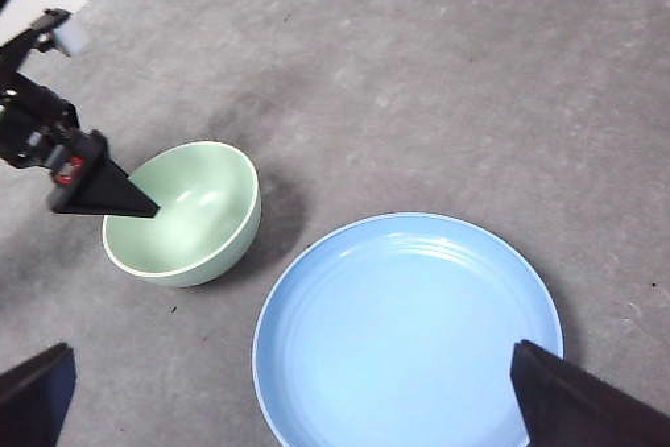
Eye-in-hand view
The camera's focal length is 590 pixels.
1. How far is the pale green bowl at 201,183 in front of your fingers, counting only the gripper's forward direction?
About 0.41 m.
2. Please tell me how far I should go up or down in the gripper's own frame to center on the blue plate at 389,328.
0.15 m down.
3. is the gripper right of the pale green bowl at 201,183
Yes
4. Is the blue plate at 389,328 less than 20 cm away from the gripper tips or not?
No
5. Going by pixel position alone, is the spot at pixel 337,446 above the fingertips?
No.
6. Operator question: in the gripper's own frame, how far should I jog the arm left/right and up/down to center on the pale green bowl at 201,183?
0.08 m to the left / 0.09 m down.
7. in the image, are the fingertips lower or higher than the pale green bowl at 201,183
Lower.
